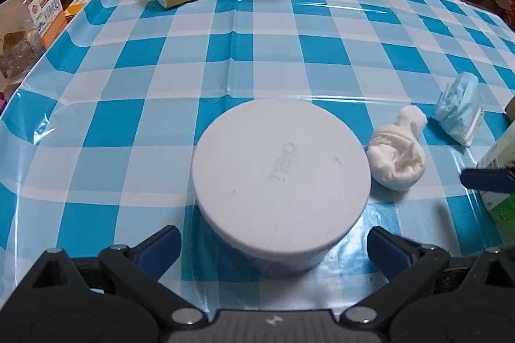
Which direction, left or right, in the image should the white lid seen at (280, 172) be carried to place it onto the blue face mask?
right
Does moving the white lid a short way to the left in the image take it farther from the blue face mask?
yes
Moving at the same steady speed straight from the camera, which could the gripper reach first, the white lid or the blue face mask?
the white lid
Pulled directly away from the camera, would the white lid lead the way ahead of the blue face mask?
no
